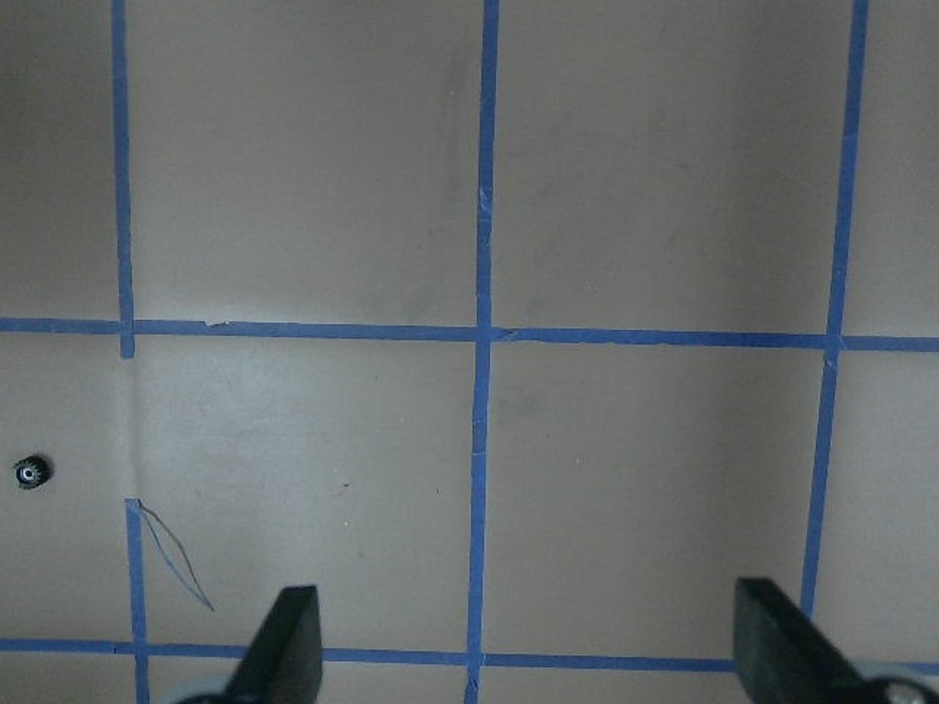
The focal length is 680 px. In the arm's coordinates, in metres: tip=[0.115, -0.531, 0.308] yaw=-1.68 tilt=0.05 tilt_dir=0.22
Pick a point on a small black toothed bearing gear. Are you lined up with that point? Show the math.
Small black toothed bearing gear: at (34, 470)
Spot straight below the gripper: (498, 404)
Error right in the picture ≈ -0.326 m
Error up in the picture ≈ -0.037 m
Picture right, in the arm's axes = (cos(yaw), sin(yaw)) = (cos(-1.68), sin(-1.68)) = (-0.109, -0.994)
Picture up, in the arm's axes = (-sin(yaw), cos(yaw)) = (0.994, -0.109)
Move = error right * picture right + error up * picture up = -0.326 * (-0.109, -0.994) + (-0.037) * (0.994, -0.109) = (-0.001, 0.328) m
Goal = tip + move = (0.115, -0.531) + (-0.001, 0.328) = (0.114, -0.203) m
Distance to move = sqrt((-0.001)^2 + 0.328^2) = 0.328 m
Lined up (within 0.02 m)? 0.328 >= 0.02, so no
